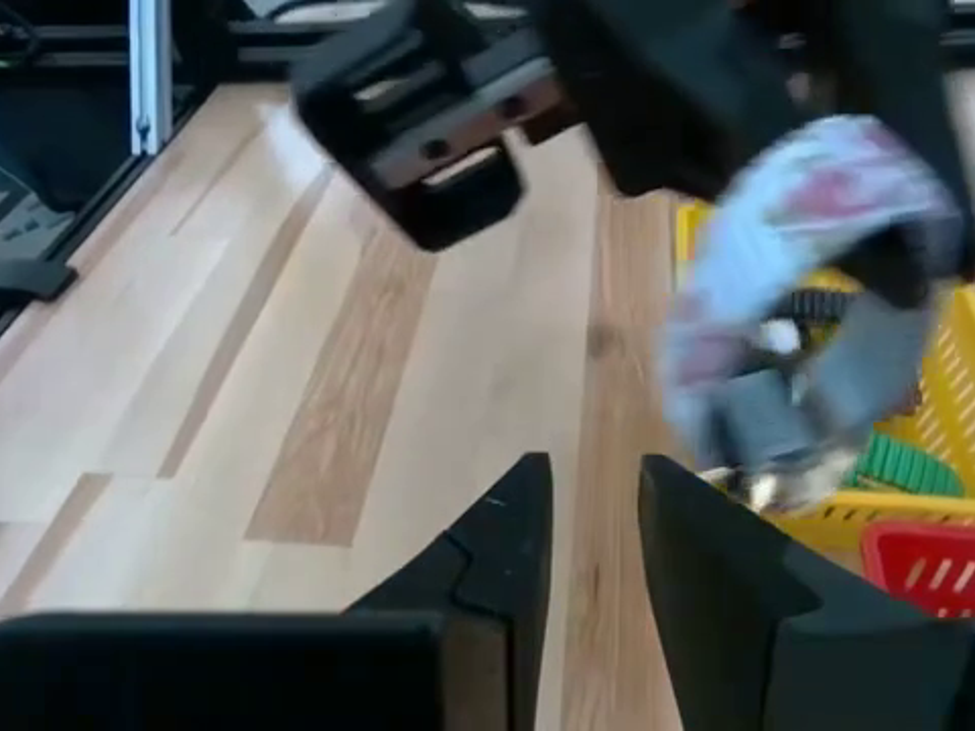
Between the red basket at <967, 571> and the brown strip at <313, 500>, my fingertips are closest to the red basket.
